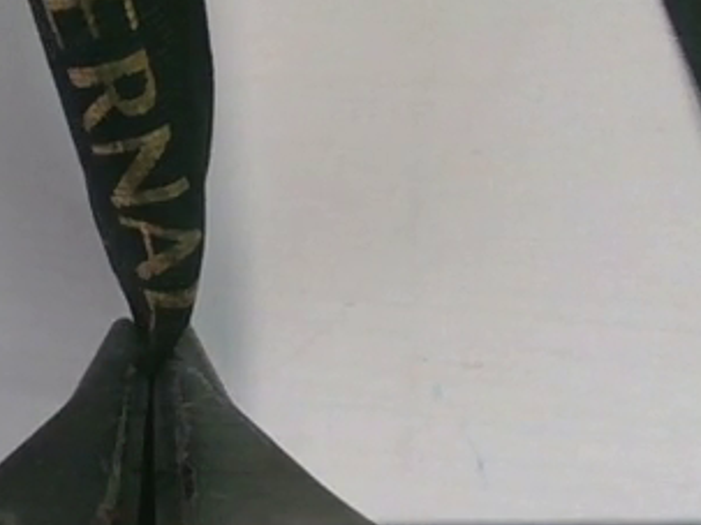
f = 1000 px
Which is at less depth: the surface at (371, 422) or the surface at (470, 56)?
=> The surface at (470, 56) sits closer.
what is distance between the surface at (371, 422) and the surface at (672, 285)
=> approx 5.0 centimeters
For this image, is the surface at (382, 172) less than 30 centimeters away from the camera? (Y/N)
=> Y
How much distance separates the camera from the surface at (338, 243)?
=> Maybe 15.1 centimeters.
What's the depth of the surface at (35, 299) in this frame?
=> Roughly 16.4 centimeters.
What is the distance between the surface at (452, 5) and the surface at (35, 299), measured point to point?
=> About 8.4 centimeters.
Give me the range from the camera to the surface at (452, 5).
=> 13.0 centimeters or so.
The surface at (672, 285) — depth?
=> About 14.7 centimeters.
